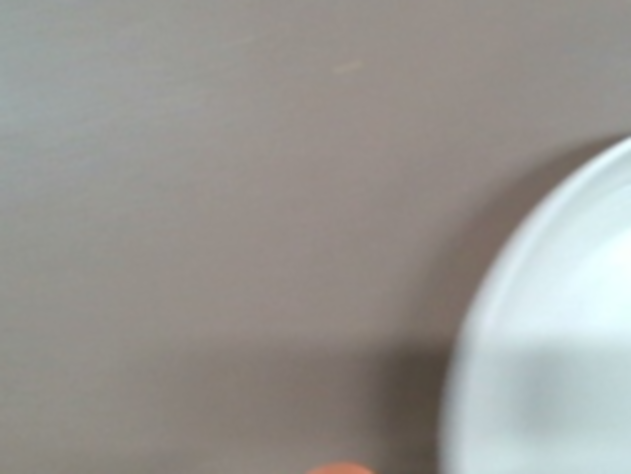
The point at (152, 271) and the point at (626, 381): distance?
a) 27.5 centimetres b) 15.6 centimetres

b

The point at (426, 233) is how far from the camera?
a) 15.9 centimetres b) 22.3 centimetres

b

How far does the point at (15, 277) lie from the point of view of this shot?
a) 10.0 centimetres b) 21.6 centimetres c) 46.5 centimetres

b

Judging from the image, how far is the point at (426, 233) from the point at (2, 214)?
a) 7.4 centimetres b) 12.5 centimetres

b

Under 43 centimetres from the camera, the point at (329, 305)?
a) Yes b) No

a

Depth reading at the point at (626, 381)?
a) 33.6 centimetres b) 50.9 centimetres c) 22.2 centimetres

c

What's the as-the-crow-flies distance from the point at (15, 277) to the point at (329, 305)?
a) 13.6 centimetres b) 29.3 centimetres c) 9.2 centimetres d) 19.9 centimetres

c

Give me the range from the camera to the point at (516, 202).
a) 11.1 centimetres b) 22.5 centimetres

b

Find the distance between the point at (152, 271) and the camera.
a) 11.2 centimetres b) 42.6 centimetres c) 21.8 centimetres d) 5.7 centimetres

c

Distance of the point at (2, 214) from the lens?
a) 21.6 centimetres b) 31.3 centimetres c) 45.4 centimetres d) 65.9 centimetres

a

